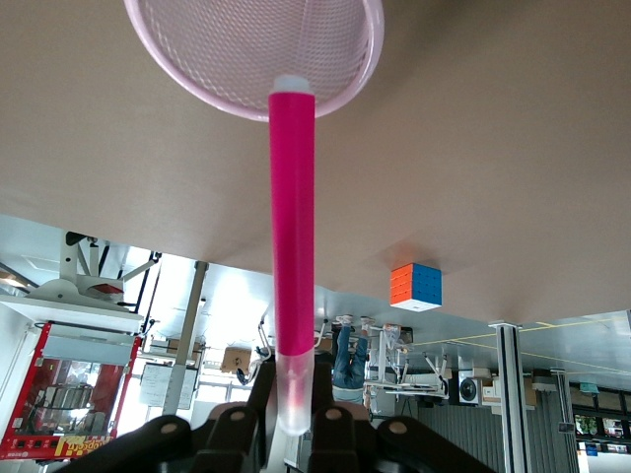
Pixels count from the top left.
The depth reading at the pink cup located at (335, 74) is 16 cm.
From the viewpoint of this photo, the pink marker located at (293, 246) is 12 cm away.
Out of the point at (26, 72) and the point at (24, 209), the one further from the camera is the point at (24, 209).
